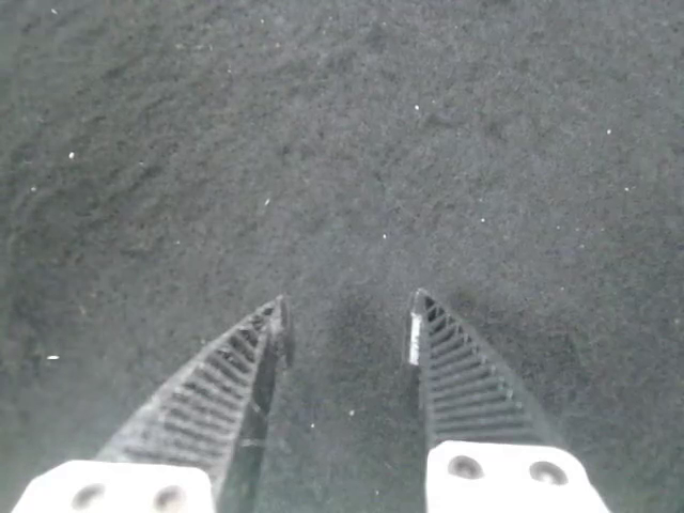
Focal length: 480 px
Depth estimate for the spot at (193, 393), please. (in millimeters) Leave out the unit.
92

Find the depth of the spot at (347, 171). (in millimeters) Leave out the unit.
148

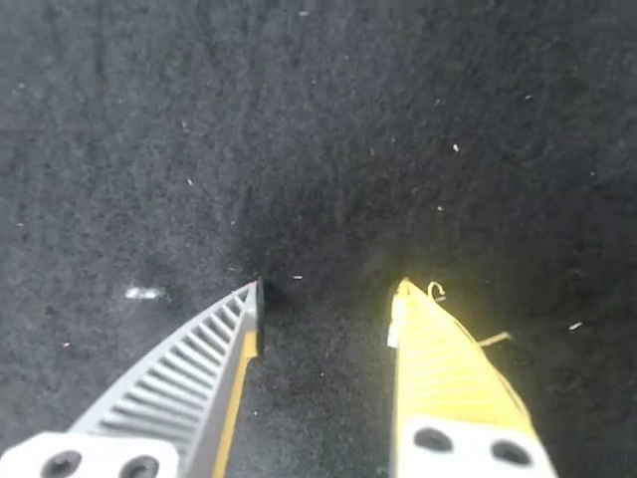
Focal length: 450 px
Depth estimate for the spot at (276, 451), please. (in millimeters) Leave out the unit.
137

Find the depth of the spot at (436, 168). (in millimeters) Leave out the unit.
115

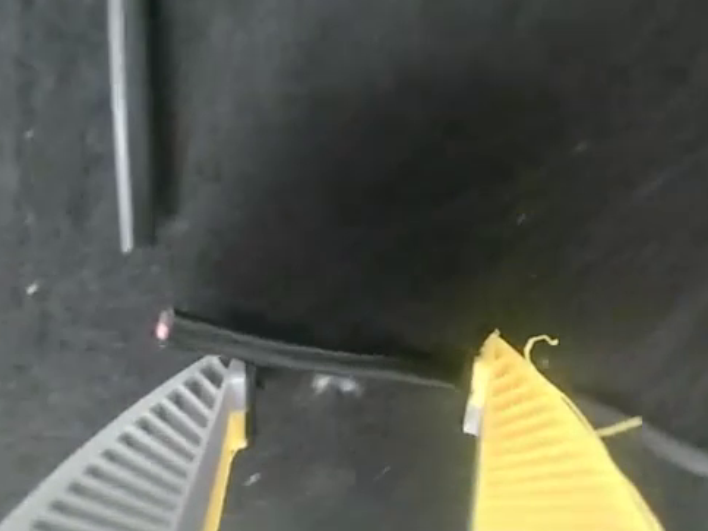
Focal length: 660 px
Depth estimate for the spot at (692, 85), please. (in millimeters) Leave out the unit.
98

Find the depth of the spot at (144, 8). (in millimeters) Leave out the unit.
86

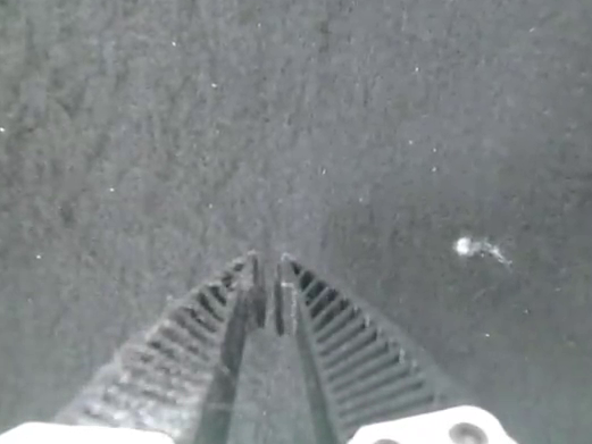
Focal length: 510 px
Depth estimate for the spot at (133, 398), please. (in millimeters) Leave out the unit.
86

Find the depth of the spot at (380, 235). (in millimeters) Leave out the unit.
150

